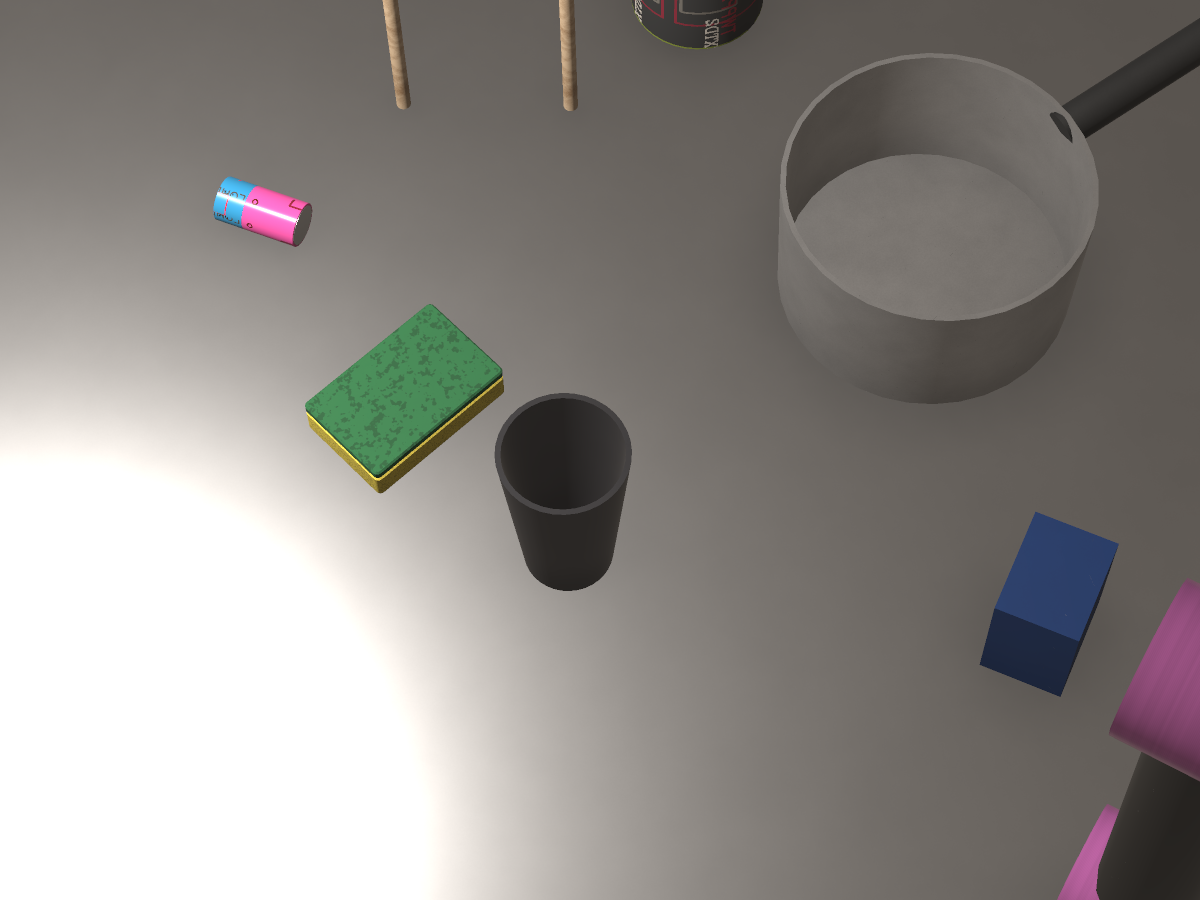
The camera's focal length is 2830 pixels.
Operator: Give the depth of the battery @ [262, 211] relative to the camera.
A: 5.2 ft B: 11.4 ft C: 25.0 ft
Robot: A
Operator: Please report the distance between the lens and pixel [600, 513].
A: 9.2 ft B: 4.7 ft C: 18.0 ft D: 2.4 ft
Robot: B
Operator: Estimate how far from the lens the block @ [1047, 603] is.
A: 4.7 ft B: 33.4 ft C: 17.3 ft D: 9.0 ft
Robot: A
Operator: 10 ft — is the pot @ [945, 217] closer than that to the camera?
A: No B: Yes
Robot: B
Operator: Checking: how far is pixel [69, 711] from my camera right now?
A: 2.8 ft B: 4.9 ft
Robot: B
Operator: distance from camera to pixel [865, 377]?
A: 17.7 ft B: 5.1 ft C: 9.5 ft D: 33.0 ft
Robot: B
Operator: How far apart, point to point, are the sponge @ [405, 398] and pixel [69, 711]?
A: 0.5 ft B: 1.3 ft C: 0.8 ft
Robot: C
